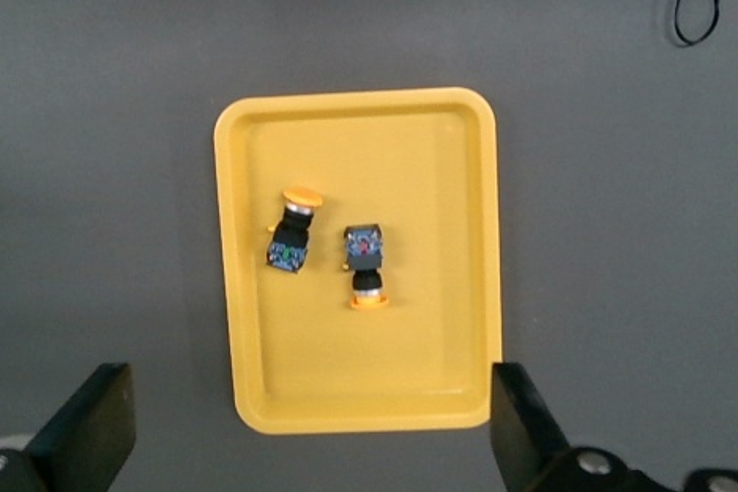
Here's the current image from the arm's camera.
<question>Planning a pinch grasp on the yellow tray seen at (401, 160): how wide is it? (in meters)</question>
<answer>0.262</answer>
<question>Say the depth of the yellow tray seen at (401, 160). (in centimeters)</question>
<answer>60.2</answer>
